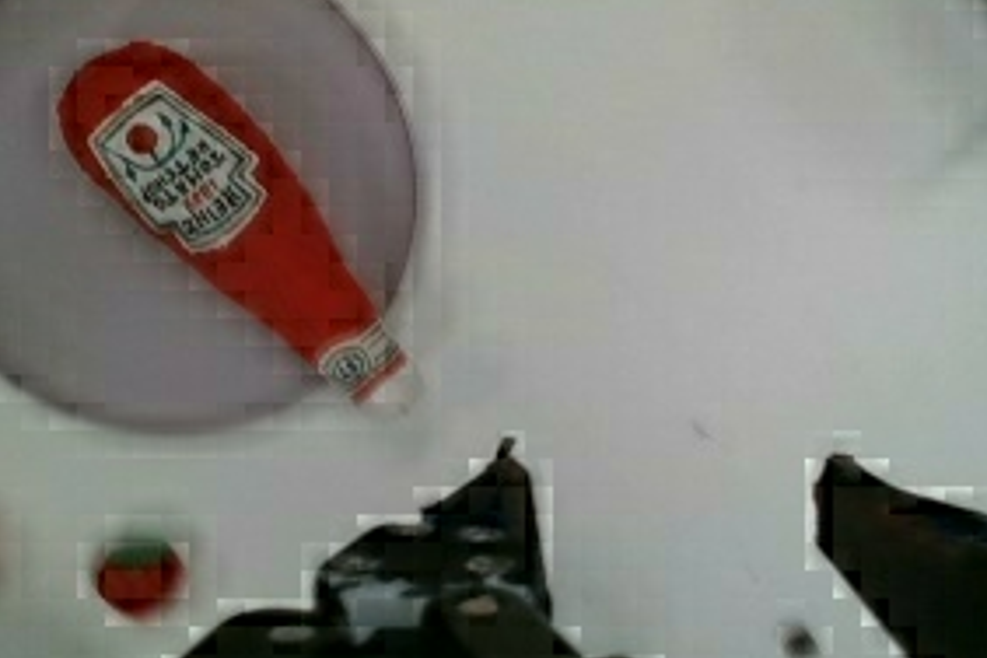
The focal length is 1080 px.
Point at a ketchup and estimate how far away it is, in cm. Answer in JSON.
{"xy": [239, 243], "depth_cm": 49.0}
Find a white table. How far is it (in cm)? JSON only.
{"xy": [764, 215], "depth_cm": 53.3}
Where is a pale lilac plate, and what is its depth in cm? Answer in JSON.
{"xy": [29, 302], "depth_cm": 52.8}
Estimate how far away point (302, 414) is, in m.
0.536
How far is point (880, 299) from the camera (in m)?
0.535
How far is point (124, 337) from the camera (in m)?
0.529
